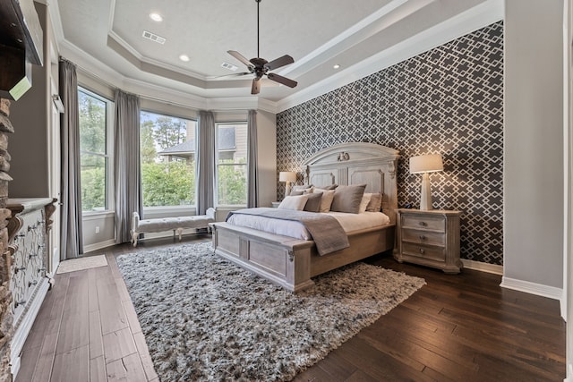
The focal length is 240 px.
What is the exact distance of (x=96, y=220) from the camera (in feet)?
14.1

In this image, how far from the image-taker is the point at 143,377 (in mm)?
1345

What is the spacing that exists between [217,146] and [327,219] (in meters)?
4.07

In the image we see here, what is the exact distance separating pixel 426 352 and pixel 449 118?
9.83 ft

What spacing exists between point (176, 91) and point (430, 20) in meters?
4.86

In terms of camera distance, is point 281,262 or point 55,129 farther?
point 55,129

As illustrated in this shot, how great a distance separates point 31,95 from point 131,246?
9.15 feet

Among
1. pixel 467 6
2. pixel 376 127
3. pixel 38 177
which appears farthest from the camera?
pixel 376 127

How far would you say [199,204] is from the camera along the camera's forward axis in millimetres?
5680

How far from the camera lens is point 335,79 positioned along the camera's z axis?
477cm

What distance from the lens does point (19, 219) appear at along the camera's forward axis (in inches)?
56.1

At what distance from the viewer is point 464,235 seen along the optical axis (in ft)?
10.4

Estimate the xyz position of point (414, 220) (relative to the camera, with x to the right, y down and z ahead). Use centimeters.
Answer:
(170, 39, 323)

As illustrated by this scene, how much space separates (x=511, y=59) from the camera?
99.0 inches

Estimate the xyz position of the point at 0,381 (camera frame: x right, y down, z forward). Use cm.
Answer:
(-98, 65, 83)

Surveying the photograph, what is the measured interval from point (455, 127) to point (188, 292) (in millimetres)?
3834

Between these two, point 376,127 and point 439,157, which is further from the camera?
point 376,127

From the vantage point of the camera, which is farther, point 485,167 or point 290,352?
point 485,167

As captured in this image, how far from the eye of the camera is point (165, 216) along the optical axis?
5367 millimetres

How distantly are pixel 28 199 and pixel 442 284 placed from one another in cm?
396

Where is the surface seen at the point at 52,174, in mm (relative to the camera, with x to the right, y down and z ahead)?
(-2671, -184, 2760)

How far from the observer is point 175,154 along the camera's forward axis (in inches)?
221

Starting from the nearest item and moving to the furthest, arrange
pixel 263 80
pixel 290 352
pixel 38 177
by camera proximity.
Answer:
pixel 290 352
pixel 38 177
pixel 263 80
